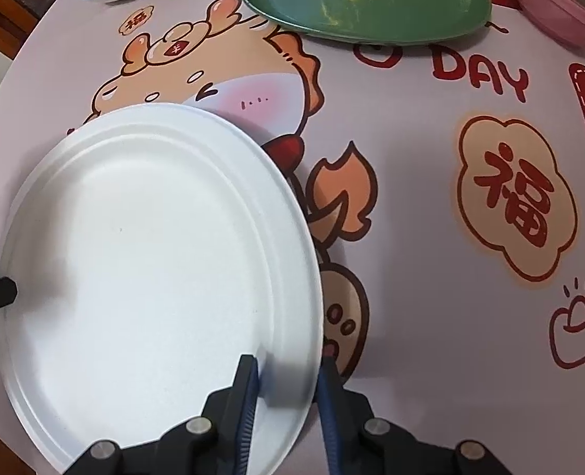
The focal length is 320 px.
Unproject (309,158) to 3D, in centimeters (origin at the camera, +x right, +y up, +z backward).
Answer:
(0.8, 3.9, -15.5)

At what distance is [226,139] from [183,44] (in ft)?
0.415

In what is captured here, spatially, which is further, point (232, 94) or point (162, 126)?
point (232, 94)

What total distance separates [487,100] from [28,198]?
0.928 ft

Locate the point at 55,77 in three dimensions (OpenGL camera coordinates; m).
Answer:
(-0.230, 0.171, -0.223)

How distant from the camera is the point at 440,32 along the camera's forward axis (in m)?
0.151

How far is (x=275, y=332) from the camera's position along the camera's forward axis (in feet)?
0.378

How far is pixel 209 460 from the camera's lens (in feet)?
0.197

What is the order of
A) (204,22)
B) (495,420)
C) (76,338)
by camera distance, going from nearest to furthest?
(495,420), (76,338), (204,22)

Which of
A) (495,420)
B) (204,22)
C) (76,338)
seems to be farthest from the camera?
(204,22)

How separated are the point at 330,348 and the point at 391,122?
0.381 feet

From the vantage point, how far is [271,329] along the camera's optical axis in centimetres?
11.8

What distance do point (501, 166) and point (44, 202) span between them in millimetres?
265

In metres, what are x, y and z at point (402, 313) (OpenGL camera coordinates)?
(0.049, -0.033, -0.132)

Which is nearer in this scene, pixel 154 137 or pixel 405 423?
pixel 405 423

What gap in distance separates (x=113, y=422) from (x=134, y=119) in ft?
0.532

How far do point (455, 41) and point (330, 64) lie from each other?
0.289ft

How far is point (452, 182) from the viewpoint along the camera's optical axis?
14.1cm

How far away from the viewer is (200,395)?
0.127 meters

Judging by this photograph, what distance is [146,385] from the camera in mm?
133

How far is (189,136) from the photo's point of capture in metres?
0.135

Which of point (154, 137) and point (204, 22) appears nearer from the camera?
point (154, 137)

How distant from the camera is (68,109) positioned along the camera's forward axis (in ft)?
0.667
